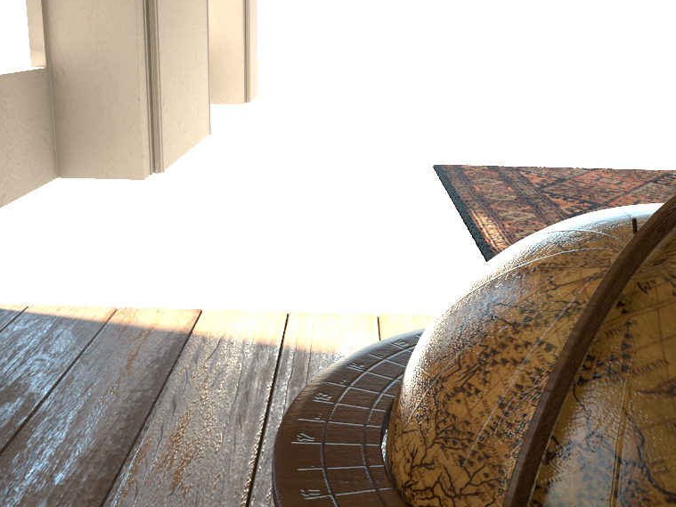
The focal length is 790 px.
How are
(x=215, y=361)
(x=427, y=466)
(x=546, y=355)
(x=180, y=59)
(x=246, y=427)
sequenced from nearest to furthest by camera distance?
(x=546, y=355)
(x=427, y=466)
(x=246, y=427)
(x=215, y=361)
(x=180, y=59)

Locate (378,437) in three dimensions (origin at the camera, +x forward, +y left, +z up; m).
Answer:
(1.32, -0.07, -0.31)

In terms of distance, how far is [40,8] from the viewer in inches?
305

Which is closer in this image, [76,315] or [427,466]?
[427,466]

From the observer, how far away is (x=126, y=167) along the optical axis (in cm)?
827

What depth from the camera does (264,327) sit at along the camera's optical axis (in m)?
4.41

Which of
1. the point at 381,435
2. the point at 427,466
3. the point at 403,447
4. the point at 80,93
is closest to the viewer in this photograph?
the point at 427,466

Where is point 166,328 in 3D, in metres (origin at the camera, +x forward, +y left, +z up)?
(4.36, 0.94, -0.41)

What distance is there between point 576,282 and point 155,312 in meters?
3.80

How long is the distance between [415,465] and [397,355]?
0.51 meters

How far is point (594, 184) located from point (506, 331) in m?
7.86

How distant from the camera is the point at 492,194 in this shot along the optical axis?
310 inches

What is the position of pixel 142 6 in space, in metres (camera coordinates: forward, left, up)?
(8.05, 2.00, 2.52)

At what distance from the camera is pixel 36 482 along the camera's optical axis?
290cm

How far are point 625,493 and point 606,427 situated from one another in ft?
0.25

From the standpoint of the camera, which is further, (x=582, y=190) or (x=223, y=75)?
(x=223, y=75)

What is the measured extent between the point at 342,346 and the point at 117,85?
196 inches

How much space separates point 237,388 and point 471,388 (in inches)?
106

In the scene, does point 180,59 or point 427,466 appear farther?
point 180,59

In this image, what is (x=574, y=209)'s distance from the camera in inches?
287

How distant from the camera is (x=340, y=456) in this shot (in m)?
1.26

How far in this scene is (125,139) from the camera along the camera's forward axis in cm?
820

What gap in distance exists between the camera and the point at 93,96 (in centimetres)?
807
